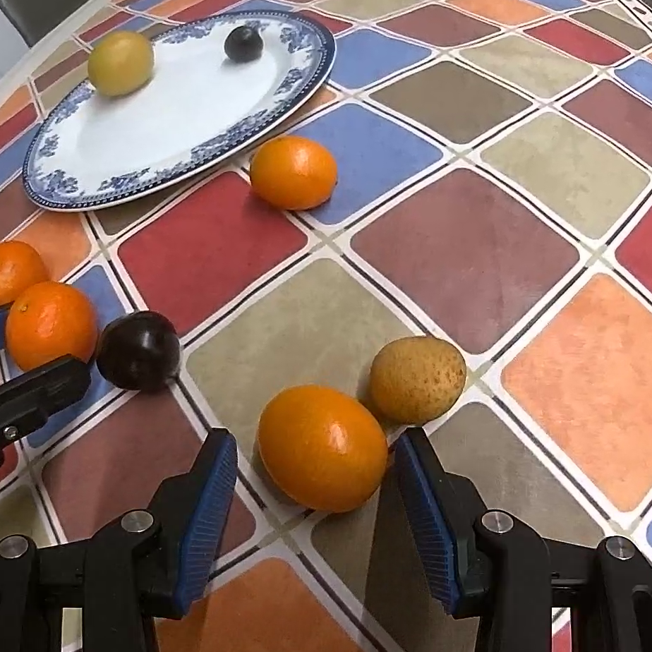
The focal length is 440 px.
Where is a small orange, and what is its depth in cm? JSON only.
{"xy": [322, 446], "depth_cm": 10.2}
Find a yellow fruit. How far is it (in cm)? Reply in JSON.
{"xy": [118, 67], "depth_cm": 23.3}
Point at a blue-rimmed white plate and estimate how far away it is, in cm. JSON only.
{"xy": [99, 149], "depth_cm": 22.7}
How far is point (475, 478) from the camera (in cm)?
11.6
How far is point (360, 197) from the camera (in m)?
0.173
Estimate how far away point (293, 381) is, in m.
0.141
